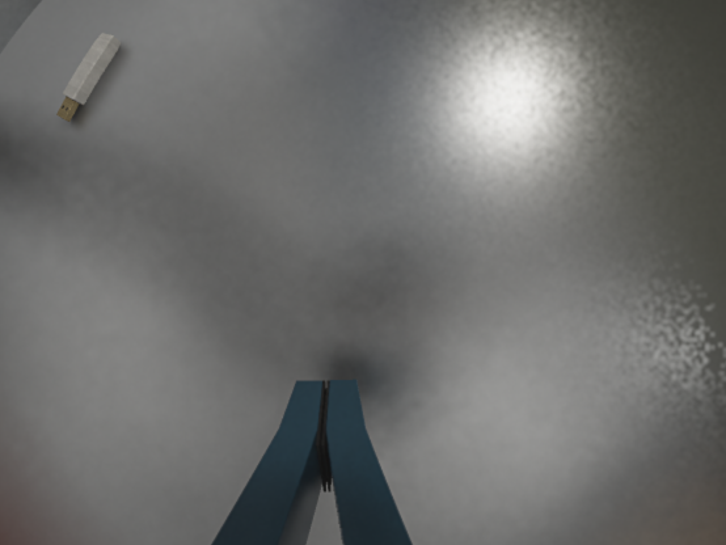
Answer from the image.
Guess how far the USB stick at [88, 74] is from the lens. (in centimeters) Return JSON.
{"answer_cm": 13.0}

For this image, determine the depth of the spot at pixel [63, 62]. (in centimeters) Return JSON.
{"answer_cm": 14.3}

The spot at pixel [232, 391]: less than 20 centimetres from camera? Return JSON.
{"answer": true}

